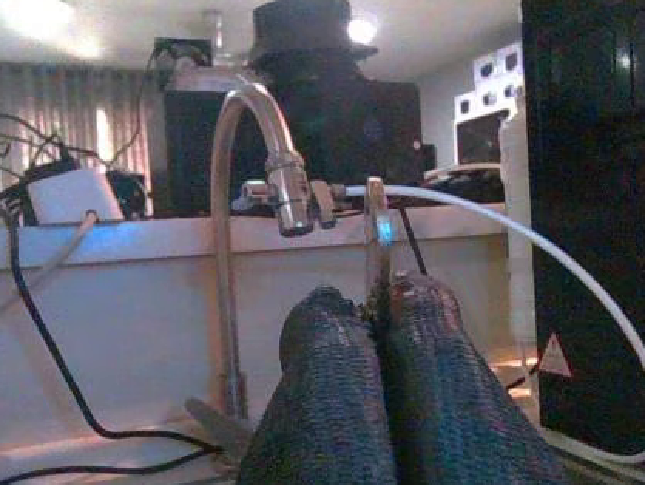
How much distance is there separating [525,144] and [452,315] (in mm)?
574

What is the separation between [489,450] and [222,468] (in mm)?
547

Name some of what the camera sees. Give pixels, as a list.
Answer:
- thin handle [374, 230]

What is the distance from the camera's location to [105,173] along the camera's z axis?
22.59 inches

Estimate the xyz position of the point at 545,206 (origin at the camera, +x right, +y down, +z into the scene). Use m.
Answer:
(0.210, -0.033, 0.592)

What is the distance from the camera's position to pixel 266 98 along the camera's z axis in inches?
16.95

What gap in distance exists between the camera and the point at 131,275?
1.897 ft

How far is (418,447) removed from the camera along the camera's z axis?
65mm

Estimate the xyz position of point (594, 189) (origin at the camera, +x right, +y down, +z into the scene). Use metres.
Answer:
(0.237, -0.046, 0.547)

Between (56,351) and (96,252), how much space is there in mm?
106

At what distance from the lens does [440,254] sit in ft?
2.453

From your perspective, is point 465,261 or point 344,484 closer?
point 344,484

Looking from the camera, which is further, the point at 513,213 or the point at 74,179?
the point at 513,213

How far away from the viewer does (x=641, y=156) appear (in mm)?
506

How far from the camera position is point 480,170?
2.651 feet

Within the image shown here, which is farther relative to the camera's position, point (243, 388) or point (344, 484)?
point (243, 388)

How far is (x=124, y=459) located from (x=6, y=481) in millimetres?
98

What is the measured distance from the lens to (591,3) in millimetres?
538
